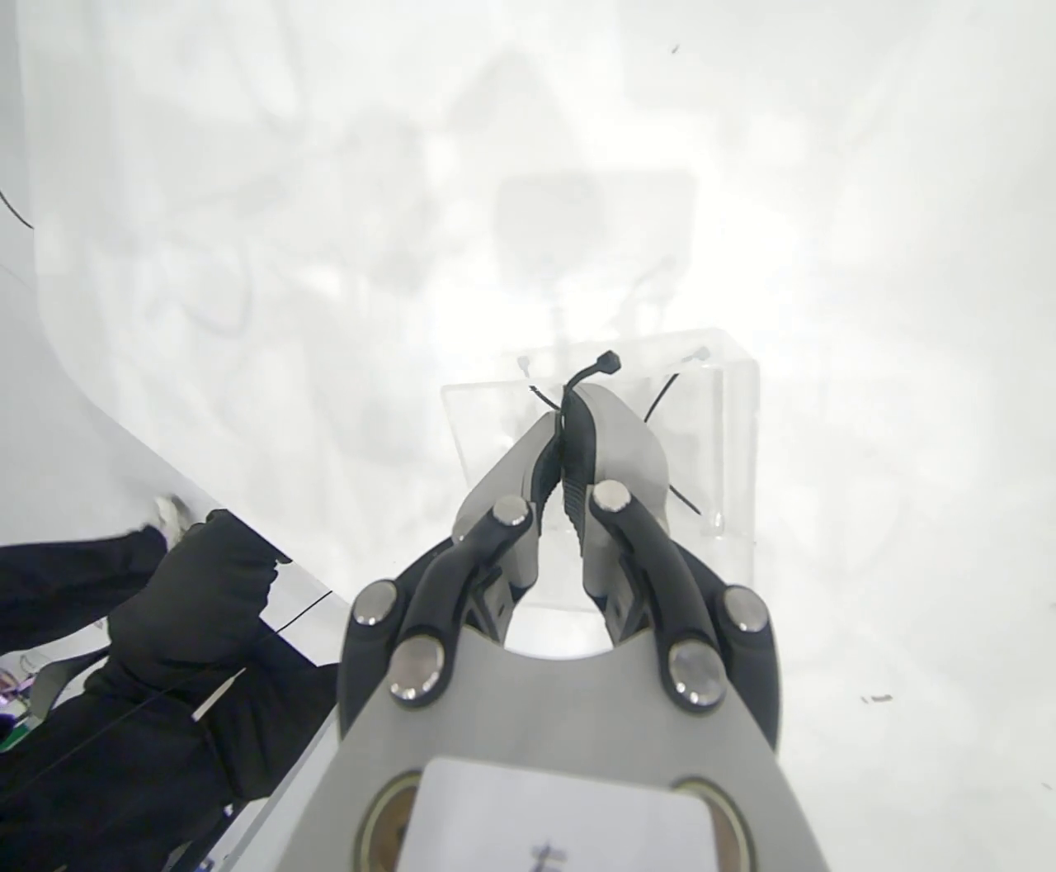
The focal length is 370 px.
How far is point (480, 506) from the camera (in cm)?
8.9
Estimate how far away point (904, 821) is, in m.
0.19
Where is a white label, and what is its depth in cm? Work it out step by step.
Pixel: (478, 816)
Opposite edges: (412, 815), (709, 815)
Size in pixels = 709 - 412 = 297 px
Real size ≈ 3.6 cm
Depth = focal length * real size / size in pixels = 370 * 3.6 / 297 = 4.5 cm
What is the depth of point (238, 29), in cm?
13.1
